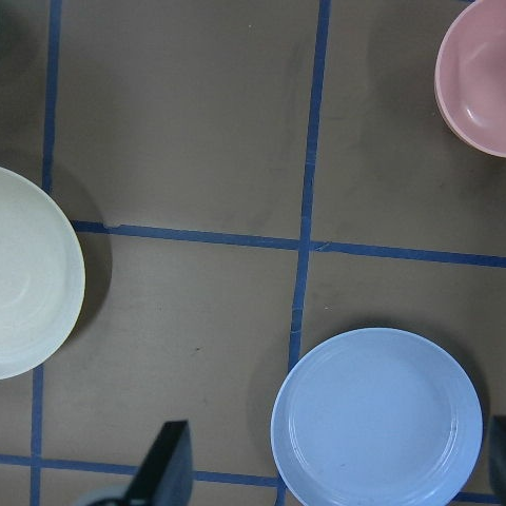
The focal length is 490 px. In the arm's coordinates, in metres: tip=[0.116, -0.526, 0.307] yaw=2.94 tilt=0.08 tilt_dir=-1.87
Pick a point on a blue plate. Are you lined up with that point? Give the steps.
Blue plate: pixel (377, 419)
Going straight down, the gripper lands at: (312, 301)
Gap right in the picture ≈ 0.062 m
Gap up in the picture ≈ -0.119 m
Picture right, in the arm's axes = (cos(yaw), sin(yaw)) = (cos(2.94), sin(2.94)) = (-0.980, 0.200)
Picture up, in the arm's axes = (-sin(yaw), cos(yaw)) = (-0.200, -0.980)
Move = gap right × picture right + gap up × picture up = 0.062 × (-0.980, 0.200) + (-0.119) × (-0.200, -0.980) = (-0.037, 0.129) m
New position = tip + move = (0.116, -0.526) + (-0.037, 0.129) = (0.079, -0.397) m
Length of the move = √((-0.037)² + 0.129²) = 0.134 m
Lined up (within 0.02 m)? 0.134 ≥ 0.02, so no
